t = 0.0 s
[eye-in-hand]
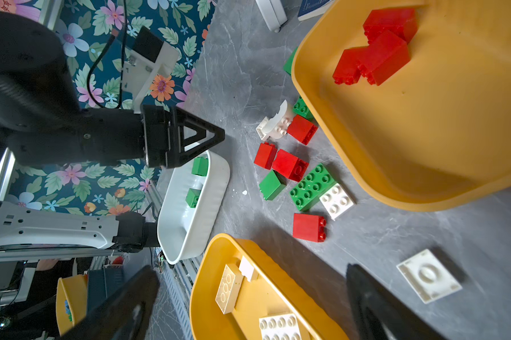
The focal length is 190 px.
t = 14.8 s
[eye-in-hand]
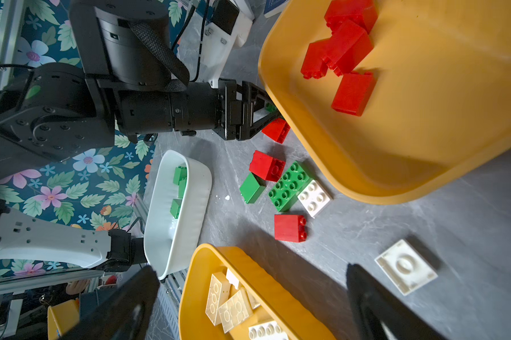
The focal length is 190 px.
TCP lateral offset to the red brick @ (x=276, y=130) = 4.6 cm right
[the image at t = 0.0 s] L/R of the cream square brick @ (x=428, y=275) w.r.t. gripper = right
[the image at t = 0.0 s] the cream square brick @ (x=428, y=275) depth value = 17.3 cm
